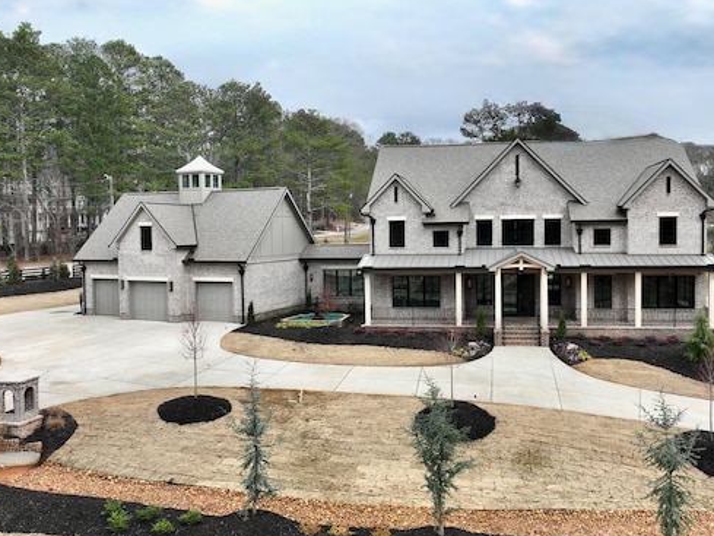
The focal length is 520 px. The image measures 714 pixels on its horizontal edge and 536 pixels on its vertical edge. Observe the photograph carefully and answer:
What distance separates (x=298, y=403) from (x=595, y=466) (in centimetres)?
811

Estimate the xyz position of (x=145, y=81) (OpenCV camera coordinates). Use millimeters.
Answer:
(-21255, -18948, 53980)

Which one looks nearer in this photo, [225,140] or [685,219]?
[685,219]

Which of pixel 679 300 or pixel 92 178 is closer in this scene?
pixel 679 300

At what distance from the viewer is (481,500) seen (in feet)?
34.0

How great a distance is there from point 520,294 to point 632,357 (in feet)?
21.1

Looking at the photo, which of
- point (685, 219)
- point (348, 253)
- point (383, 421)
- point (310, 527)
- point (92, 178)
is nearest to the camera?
point (310, 527)

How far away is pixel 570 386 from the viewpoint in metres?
16.7

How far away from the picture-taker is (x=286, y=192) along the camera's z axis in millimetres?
29995

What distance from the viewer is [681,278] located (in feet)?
77.0

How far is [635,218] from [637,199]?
0.89m

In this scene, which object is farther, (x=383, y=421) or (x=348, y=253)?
(x=348, y=253)

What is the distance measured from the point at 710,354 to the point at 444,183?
565 inches

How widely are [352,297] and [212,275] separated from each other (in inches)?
299

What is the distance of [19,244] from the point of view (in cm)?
5568

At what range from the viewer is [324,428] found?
1371cm

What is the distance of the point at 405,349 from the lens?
21672mm

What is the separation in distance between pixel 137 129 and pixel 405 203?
34276 mm

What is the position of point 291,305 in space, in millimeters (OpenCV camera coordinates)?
(-3618, 2112, 29676)

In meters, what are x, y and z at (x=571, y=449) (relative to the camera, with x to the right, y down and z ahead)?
(5.14, 4.33, 12.16)

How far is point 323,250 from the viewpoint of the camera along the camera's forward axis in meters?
30.6

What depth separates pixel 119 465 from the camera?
12220 millimetres

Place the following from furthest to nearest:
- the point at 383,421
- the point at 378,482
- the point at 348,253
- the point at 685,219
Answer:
1. the point at 348,253
2. the point at 685,219
3. the point at 383,421
4. the point at 378,482
